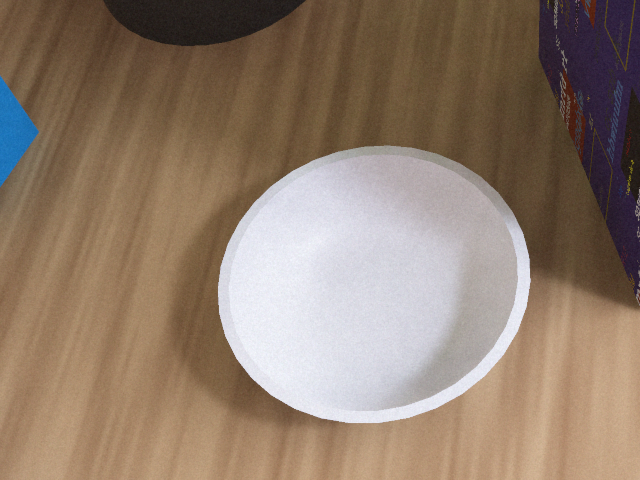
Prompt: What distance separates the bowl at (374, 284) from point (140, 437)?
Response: 7.5 cm

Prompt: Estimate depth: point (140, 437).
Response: 26.6 cm

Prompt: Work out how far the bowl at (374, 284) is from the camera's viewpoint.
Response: 27.3 cm

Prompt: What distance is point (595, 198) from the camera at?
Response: 27.9 cm

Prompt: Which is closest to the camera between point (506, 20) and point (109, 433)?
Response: Point (109, 433)

